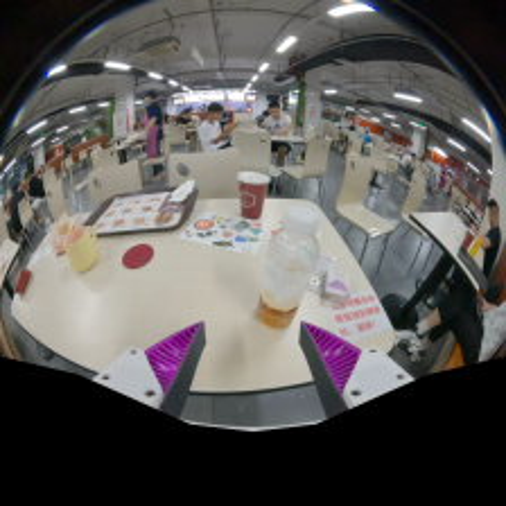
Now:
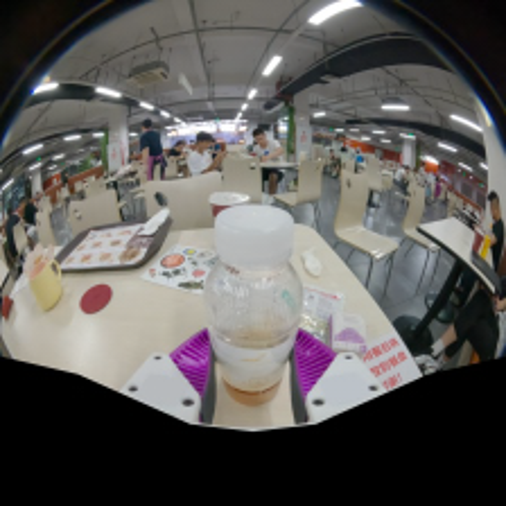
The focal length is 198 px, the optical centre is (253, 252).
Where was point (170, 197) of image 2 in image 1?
[191, 168]
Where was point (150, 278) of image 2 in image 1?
[187, 238]
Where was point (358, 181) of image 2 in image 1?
[362, 164]
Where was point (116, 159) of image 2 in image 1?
[121, 126]
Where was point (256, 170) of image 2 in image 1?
[266, 143]
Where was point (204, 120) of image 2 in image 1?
[212, 89]
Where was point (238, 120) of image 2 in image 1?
[247, 90]
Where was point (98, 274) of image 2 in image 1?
[135, 236]
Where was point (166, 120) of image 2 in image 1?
[173, 89]
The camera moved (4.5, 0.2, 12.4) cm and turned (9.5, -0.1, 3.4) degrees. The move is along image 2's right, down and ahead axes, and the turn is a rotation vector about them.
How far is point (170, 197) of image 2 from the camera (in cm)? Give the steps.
Same point in image 1: (191, 168)
Lens distortion: too large to triangulate
Depth ≈ 76.4 cm
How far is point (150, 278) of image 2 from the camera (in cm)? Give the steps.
Same point in image 1: (187, 238)
Lens distortion: too large to triangulate
Depth ≈ 37.0 cm
